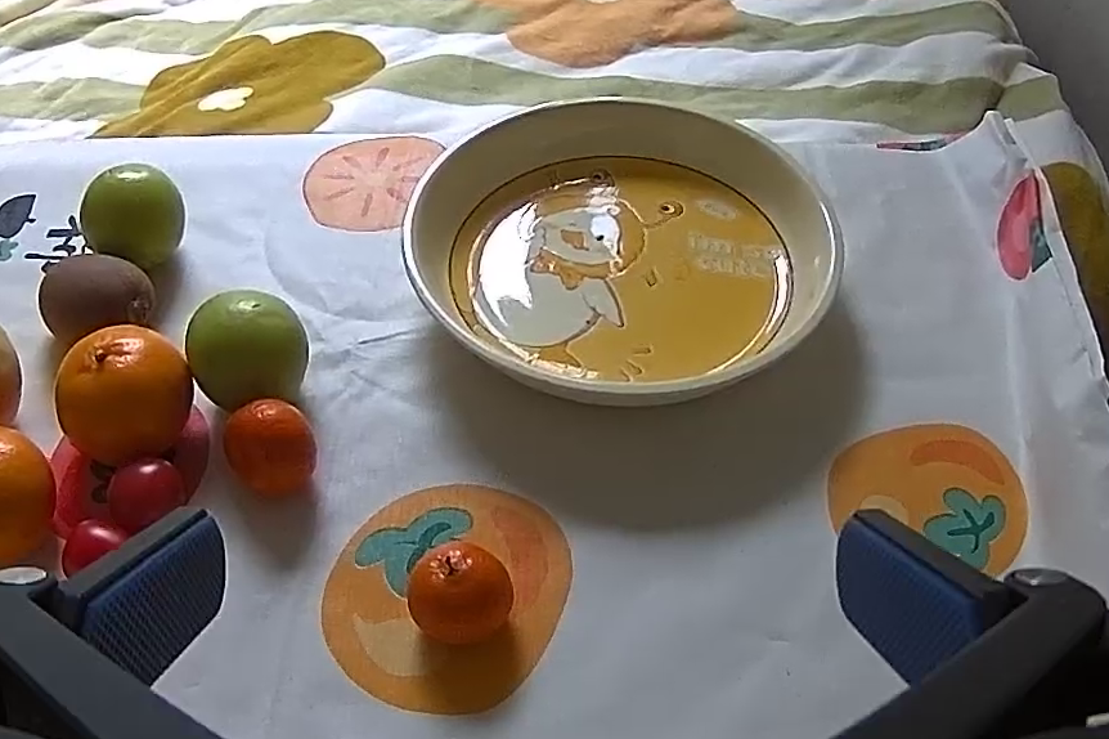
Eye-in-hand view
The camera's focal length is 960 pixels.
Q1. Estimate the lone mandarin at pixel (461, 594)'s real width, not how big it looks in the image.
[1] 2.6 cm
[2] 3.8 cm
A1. 2

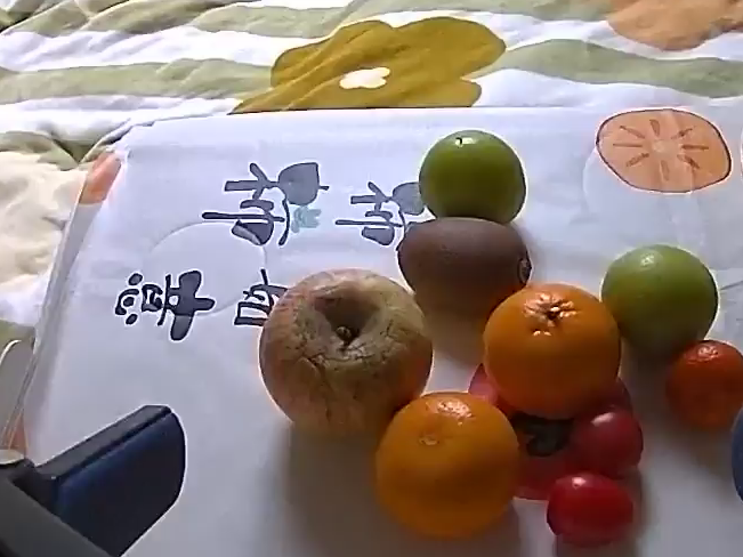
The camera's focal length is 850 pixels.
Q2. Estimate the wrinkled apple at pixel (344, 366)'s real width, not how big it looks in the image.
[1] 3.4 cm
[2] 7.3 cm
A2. 2

